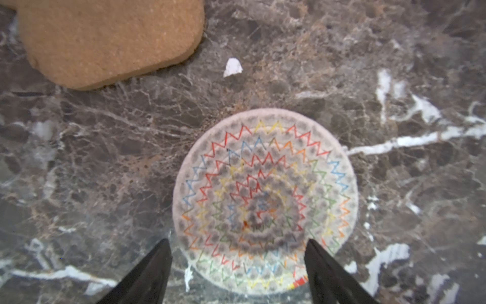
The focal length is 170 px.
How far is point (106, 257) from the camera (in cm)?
10.8
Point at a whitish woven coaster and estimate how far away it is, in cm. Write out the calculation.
Location: (265, 200)
Edge pixels: (200, 272), (325, 128)
Apparent size = √((325 - 200)² + (272 - 128)²) = 191 px
Real size ≈ 10.8 cm
Depth = focal length · real size / apparent size = 170 · 10.8 / 191 = 9.6 cm
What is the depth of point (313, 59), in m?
0.091
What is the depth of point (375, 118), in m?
0.097
